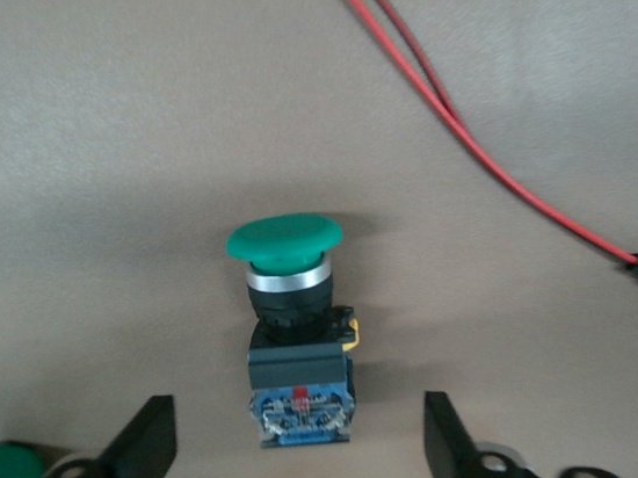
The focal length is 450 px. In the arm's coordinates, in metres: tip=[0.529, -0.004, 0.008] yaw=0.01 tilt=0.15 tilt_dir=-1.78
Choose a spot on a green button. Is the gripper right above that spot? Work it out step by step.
Green button: pixel (13, 465)
Where the gripper would land: (301, 405)
Gap right in the image ≈ -0.118 m
Gap up in the image ≈ -0.030 m
Image right, in the arm's axes = (cos(yaw), sin(yaw)) = (cos(0.01), sin(0.01)) = (1.000, 0.010)
Image up, in the arm's axes = (-sin(yaw), cos(yaw)) = (-0.010, 1.000)
Move = gap right · image right + gap up · image up = -0.118 · (1.000, 0.010) + (-0.030) · (-0.010, 1.000) = (-0.118, -0.031) m
New position = tip + move = (0.529, -0.004) + (-0.118, -0.031) = (0.411, -0.035) m
Distance to move = √((-0.118)² + (-0.031)²) = 0.122 m
Lined up (within 0.02 m)? 0.122 ≥ 0.02, so no
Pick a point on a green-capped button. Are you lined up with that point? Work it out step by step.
Green-capped button: pixel (283, 245)
Where the gripper would land: (301, 405)
Gap right in the image ≈ -0.002 m
Gap up in the image ≈ 0.063 m
Image right, in the arm's axes = (cos(yaw), sin(yaw)) = (cos(0.01), sin(0.01)) = (1.000, 0.010)
Image up, in the arm's axes = (-sin(yaw), cos(yaw)) = (-0.010, 1.000)
Move = gap right · image right + gap up · image up = -0.002 · (1.000, 0.010) + 0.063 · (-0.010, 1.000) = (-0.003, 0.063) m
New position = tip + move = (0.529, -0.004) + (-0.003, 0.063) = (0.526, 0.059) m
Distance to move = √((-0.003)² + 0.063²) = 0.063 m
Lined up (within 0.02 m)? 0.063 ≥ 0.02, so no
